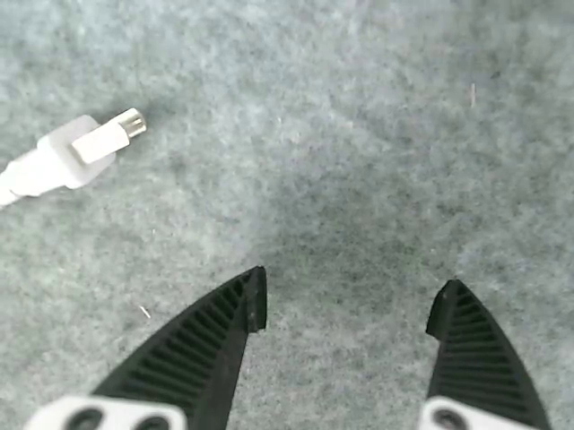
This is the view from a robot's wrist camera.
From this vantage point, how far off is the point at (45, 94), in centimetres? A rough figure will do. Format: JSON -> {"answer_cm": 12}
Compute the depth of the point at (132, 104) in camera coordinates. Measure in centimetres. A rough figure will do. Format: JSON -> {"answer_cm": 12}
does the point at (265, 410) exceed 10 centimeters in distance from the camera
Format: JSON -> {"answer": true}
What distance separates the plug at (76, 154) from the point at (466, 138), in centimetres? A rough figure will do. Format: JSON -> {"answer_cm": 11}
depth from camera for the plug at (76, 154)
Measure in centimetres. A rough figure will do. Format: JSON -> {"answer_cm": 11}
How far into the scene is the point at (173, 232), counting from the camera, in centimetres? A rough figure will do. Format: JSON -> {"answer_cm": 13}
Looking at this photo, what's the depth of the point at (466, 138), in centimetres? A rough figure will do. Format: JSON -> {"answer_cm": 13}
